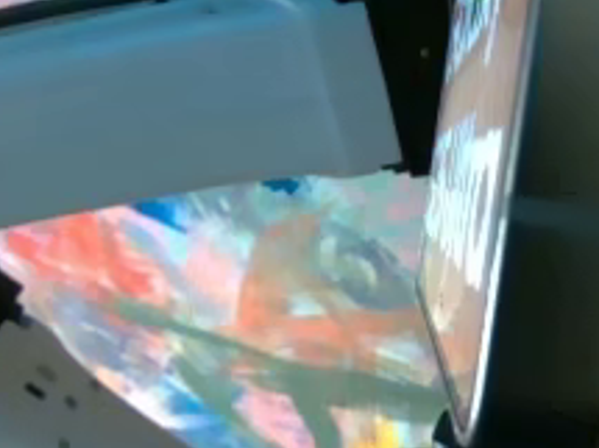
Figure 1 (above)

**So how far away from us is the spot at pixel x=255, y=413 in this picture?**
1270 mm

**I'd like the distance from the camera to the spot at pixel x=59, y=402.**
358 mm

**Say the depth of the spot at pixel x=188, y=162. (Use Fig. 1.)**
277 mm

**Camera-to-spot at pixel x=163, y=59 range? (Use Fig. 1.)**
263 mm

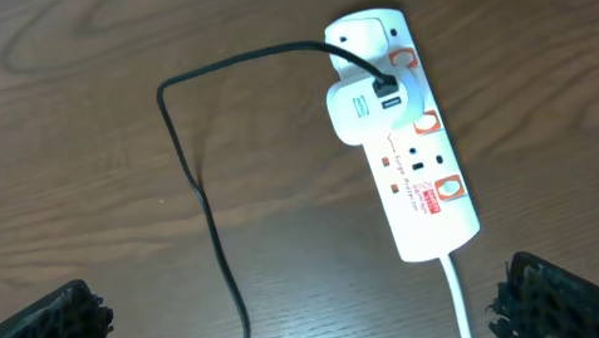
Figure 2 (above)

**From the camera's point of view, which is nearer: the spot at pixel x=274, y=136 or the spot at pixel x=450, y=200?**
the spot at pixel x=450, y=200

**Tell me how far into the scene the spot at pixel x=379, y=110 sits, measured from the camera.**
296 mm

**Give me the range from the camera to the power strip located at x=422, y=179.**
319 mm

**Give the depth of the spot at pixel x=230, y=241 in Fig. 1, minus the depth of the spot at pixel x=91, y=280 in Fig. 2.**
661 mm

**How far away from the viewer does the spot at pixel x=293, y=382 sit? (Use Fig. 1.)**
1207 mm

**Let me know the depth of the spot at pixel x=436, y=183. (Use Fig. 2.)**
318 mm

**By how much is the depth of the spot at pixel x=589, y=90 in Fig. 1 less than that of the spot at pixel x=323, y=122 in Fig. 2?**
299 mm

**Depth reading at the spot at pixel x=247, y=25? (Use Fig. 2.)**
376 mm

